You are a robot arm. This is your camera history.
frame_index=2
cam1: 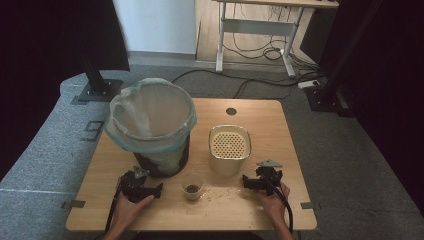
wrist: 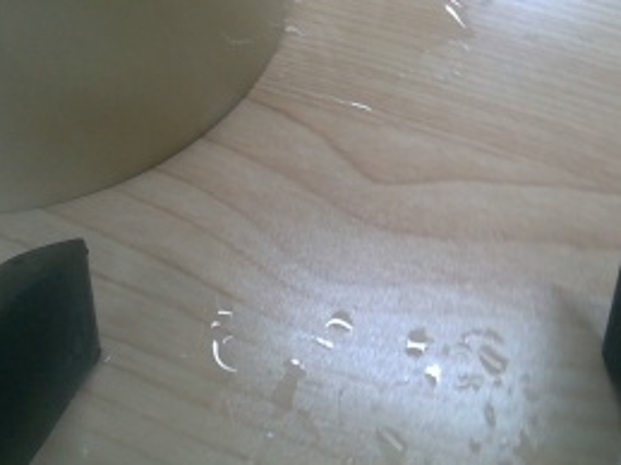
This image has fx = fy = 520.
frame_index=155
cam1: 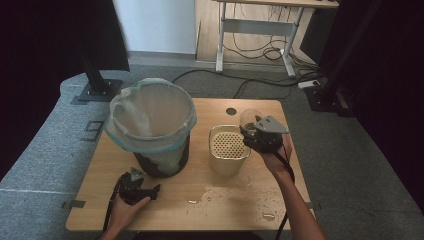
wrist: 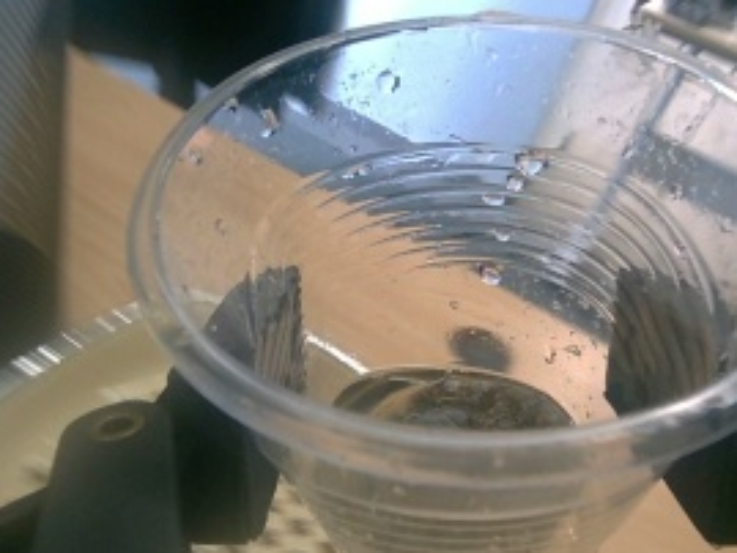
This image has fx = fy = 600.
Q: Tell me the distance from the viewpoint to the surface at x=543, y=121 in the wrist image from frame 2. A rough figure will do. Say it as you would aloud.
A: Thirteen centimetres
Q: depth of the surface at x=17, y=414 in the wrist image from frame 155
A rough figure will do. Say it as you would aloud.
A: Nineteen centimetres
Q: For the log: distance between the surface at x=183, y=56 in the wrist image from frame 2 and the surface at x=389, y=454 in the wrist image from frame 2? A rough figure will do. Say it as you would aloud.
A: Nine centimetres
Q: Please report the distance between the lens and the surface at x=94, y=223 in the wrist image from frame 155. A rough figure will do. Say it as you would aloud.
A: Forty-five centimetres
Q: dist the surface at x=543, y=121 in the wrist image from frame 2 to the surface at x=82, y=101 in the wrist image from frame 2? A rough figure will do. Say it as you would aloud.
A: Ten centimetres
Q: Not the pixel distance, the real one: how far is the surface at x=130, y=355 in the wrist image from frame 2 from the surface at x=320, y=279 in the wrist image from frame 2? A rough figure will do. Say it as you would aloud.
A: Four centimetres
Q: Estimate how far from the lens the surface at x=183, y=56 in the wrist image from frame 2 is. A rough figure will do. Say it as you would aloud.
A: Eleven centimetres
